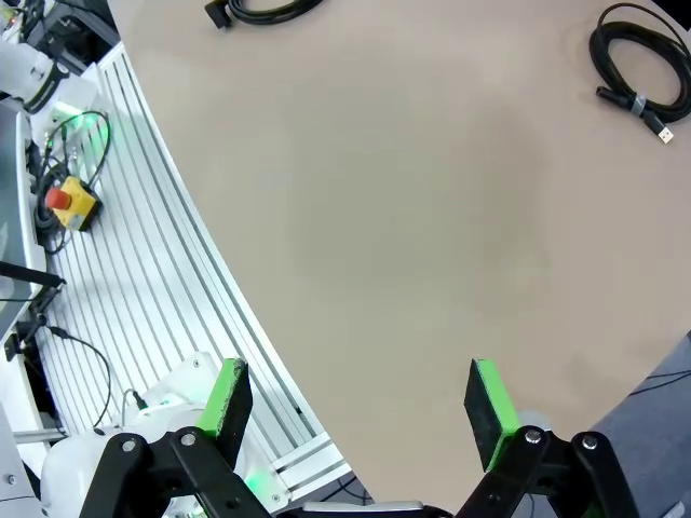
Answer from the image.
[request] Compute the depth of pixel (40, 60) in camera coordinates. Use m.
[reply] 0.55
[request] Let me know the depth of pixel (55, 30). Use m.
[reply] 1.59
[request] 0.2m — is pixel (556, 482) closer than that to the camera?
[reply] Yes
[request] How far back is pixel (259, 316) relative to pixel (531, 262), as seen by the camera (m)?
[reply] 0.06
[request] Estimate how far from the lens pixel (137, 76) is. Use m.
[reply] 0.48
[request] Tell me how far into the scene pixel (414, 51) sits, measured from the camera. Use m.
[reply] 0.36
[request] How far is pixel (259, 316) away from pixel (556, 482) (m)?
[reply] 0.30
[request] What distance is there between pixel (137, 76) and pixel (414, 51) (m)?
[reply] 0.40
